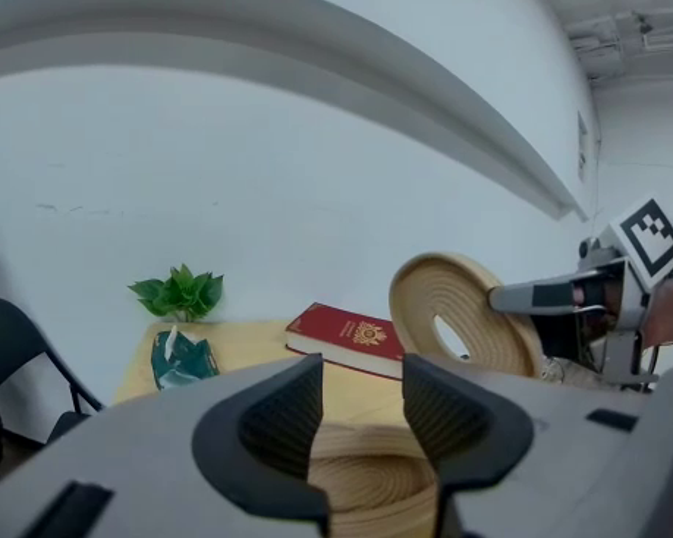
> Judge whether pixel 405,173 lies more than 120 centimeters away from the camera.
Nope
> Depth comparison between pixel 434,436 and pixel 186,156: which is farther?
Pixel 186,156
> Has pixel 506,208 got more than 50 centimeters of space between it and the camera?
Yep
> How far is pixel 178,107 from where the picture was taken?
37.3 centimeters
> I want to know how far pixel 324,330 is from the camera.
49.8 centimeters
